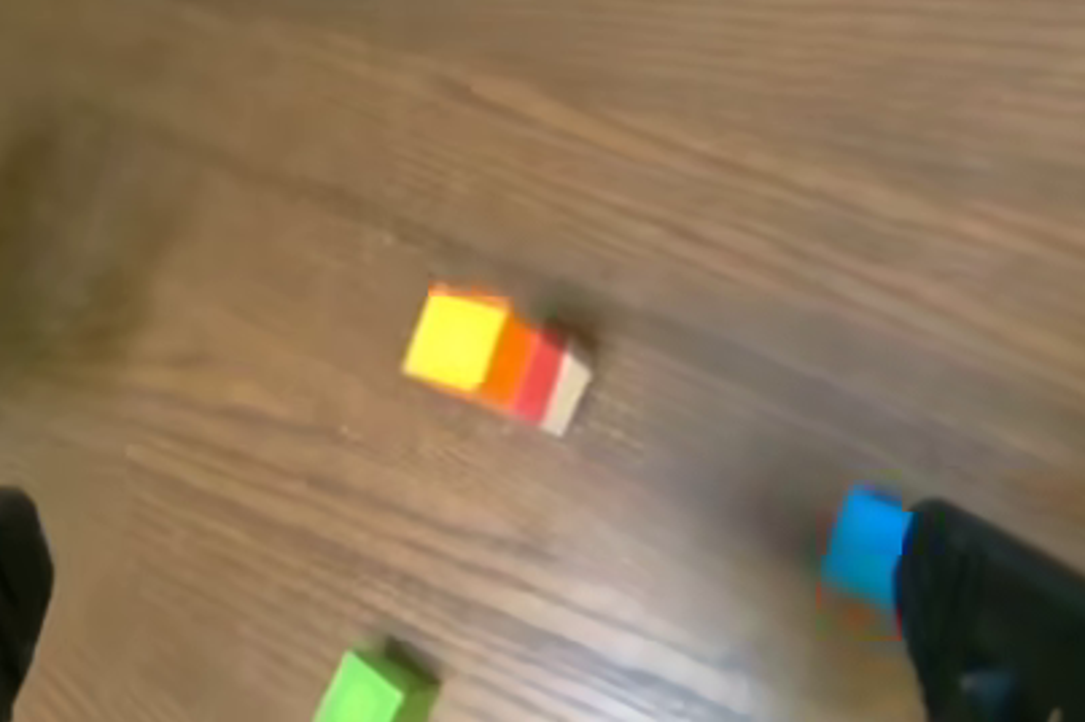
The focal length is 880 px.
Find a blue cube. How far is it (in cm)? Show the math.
Location: (868, 542)
Opposite edges: (856, 598), (875, 492)
Apparent span = √((875 - 856)² + (598 - 492)²) = 108 px
Actual span ≈ 2.9 cm
Depth = focal length · actual span / apparent span = 880 · 2.9 / 108 = 23.6 cm
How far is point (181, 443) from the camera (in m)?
0.382
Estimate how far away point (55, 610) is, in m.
0.379
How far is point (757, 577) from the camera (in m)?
0.273
